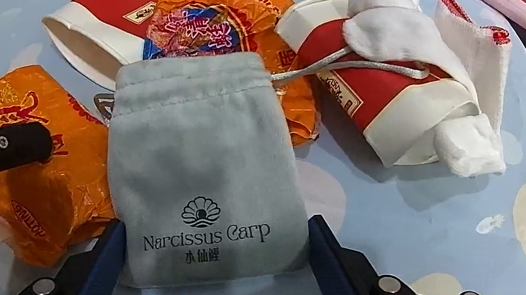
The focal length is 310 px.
Input: In a left-right flipped copy of this picture, which side would the red-and-white paper cup be on relative to the grey drawstring pouch, right or left?
Output: right
Input: Suppose a coordinate system puts the red-and-white paper cup at a higher x than the crumpled orange wrapper. Toward which image side, right or left, does x increase?
Output: left
Input: Picture a shutter sliding up over the image from the bottom. Which gets covered first: the grey drawstring pouch or the red-and-white paper cup?
Output: the grey drawstring pouch
Input: If the screen darkens row by row starting at the bottom, which of the crumpled orange wrapper or the grey drawstring pouch goes dark first?
Output: the grey drawstring pouch
